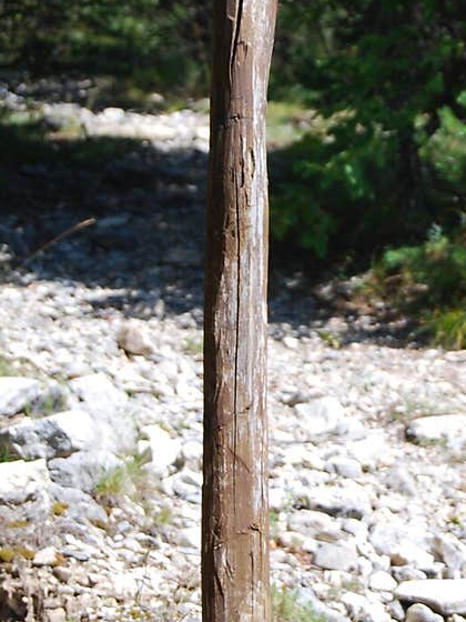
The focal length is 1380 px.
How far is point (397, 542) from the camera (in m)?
5.785
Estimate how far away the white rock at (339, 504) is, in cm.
602.7
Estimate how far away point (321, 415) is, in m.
7.008
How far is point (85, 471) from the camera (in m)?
5.574
